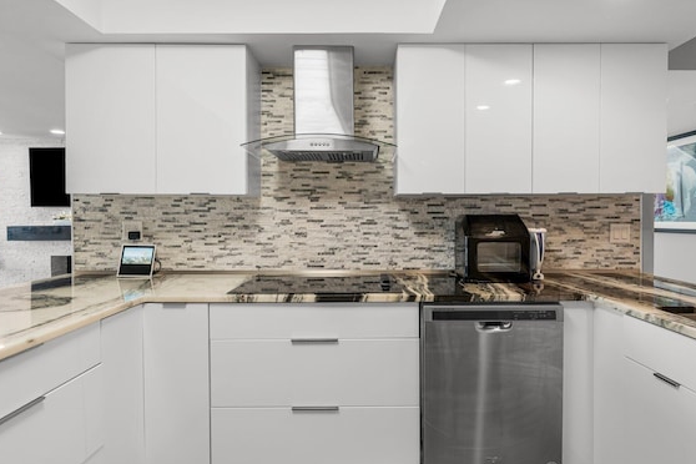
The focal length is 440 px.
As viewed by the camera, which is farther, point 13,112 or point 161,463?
point 13,112

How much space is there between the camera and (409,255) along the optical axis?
258 centimetres

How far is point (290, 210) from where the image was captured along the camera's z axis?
8.57 feet

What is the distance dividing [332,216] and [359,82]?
806mm

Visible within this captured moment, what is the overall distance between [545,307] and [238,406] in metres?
1.40

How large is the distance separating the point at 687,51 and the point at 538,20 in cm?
129

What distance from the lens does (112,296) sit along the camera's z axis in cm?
193

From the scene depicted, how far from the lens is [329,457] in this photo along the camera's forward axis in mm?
1932

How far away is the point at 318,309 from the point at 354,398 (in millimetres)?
422

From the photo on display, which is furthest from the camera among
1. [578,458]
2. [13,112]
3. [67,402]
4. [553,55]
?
[13,112]

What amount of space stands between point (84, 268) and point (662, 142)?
3283mm

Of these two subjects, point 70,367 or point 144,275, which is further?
point 144,275

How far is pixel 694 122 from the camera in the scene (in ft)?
12.6

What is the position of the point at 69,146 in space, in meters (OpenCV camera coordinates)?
(-1.43, -0.44, 2.31)

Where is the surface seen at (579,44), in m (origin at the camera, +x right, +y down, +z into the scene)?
(1.20, -0.97, 2.23)

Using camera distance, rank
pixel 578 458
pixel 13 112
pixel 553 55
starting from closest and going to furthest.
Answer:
pixel 578 458 < pixel 553 55 < pixel 13 112

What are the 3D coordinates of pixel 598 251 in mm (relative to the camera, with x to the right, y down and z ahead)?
(1492, 115, 2556)

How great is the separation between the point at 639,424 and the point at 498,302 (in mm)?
654

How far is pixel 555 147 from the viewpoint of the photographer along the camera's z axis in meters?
2.23

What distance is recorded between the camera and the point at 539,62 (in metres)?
2.23

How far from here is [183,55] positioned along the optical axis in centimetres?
230

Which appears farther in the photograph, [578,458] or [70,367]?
[578,458]

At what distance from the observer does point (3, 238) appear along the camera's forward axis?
244 inches
